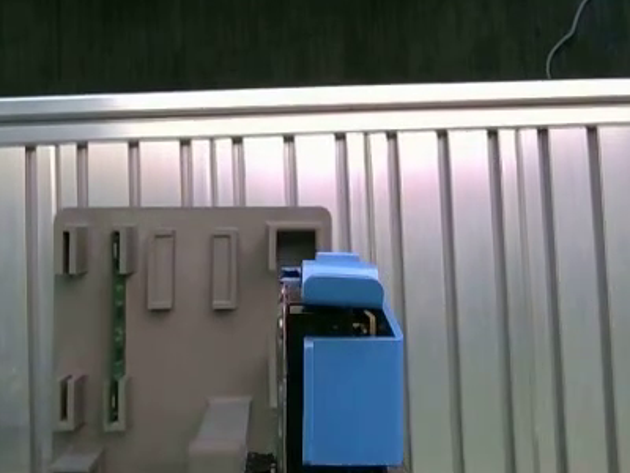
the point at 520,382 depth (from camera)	48.7 cm.
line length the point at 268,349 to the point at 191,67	93.8 cm.
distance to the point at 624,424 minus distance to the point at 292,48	-79.0 cm.
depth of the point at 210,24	127.0 cm.
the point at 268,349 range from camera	46.4 cm.
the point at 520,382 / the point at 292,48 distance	96.3 cm.
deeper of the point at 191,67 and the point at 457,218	The point at 191,67.
